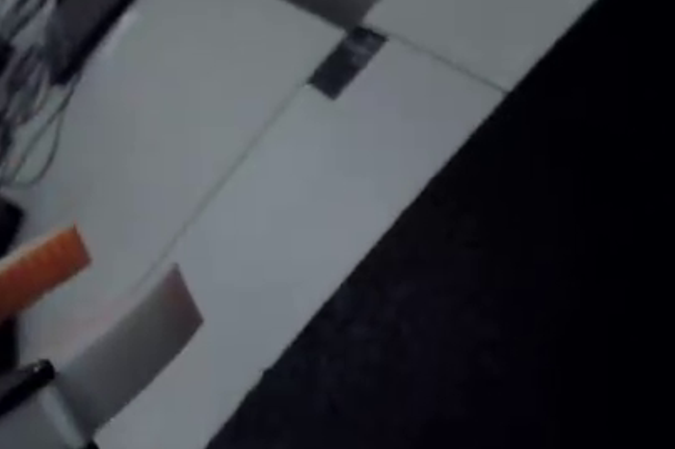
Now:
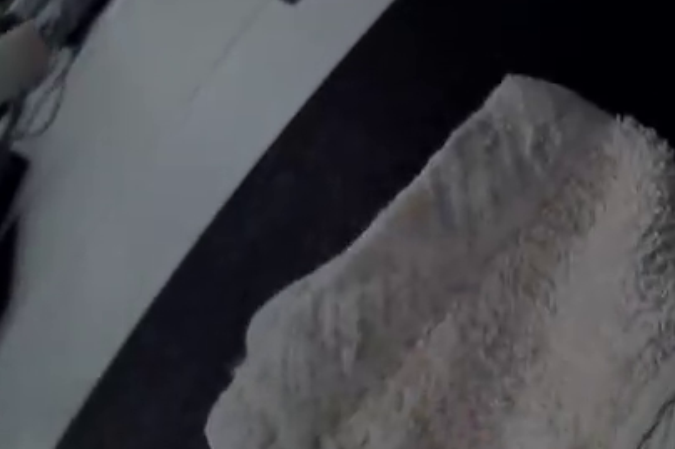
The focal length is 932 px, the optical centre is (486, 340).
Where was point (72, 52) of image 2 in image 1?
[66, 92]
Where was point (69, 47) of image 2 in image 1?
[61, 86]
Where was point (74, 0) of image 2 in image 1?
[62, 31]
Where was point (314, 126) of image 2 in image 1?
[391, 275]
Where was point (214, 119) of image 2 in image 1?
[251, 220]
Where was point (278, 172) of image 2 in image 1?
[353, 322]
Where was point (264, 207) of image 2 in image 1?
[341, 360]
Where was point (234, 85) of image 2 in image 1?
[271, 185]
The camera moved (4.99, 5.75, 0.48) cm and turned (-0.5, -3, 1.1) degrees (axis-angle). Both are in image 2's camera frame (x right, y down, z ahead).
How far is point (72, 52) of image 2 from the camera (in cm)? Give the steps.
Same point in image 1: (66, 92)
Lens distortion: too large to triangulate
Estimated depth ≈ 99.0 cm
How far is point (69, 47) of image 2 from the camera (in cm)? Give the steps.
Same point in image 1: (61, 86)
Lens distortion: too large to triangulate
Estimated depth ≈ 102.0 cm
